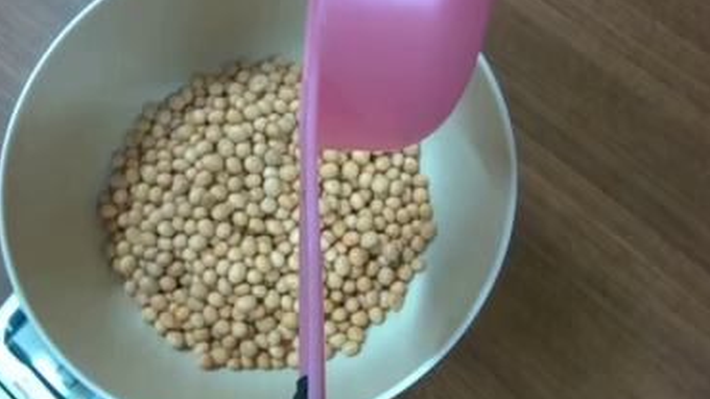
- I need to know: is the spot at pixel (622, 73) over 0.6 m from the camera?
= nope
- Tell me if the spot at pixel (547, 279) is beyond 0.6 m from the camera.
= nope
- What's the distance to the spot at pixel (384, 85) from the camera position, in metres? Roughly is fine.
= 0.12
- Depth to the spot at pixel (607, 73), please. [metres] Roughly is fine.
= 0.32
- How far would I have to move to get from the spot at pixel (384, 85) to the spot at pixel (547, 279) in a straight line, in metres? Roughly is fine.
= 0.19
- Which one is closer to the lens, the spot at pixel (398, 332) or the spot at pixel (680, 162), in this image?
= spot at pixel (398, 332)
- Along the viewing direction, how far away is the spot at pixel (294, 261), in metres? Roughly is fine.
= 0.23
